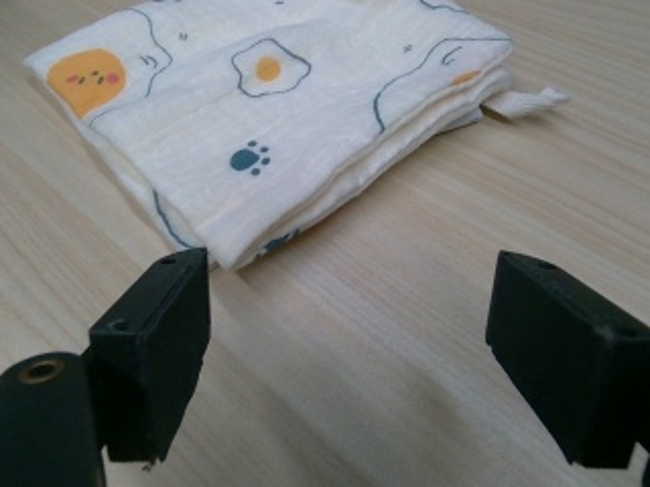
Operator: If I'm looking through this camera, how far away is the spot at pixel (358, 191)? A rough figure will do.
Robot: Depth: 15 centimeters.
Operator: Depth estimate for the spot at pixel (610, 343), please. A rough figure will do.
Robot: Roughly 7 centimeters.
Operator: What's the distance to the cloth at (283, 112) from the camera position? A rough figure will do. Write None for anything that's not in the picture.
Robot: The cloth at (283, 112) sits about 16 centimeters away.
